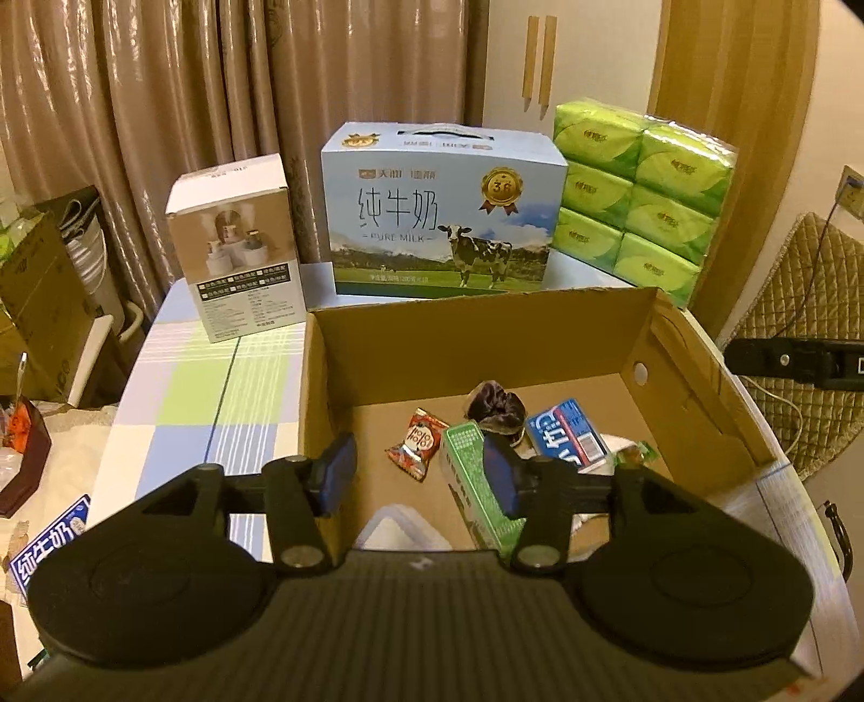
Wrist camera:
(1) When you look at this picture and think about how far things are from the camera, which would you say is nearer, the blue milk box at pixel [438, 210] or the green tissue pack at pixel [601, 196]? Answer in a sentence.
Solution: The blue milk box sits closer.
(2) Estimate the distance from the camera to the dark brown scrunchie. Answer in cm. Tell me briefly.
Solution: Around 36.4 cm.
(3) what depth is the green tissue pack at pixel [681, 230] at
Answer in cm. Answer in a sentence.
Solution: I'd say 45.5 cm.
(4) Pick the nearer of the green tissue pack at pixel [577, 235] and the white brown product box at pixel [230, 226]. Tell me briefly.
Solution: The white brown product box.
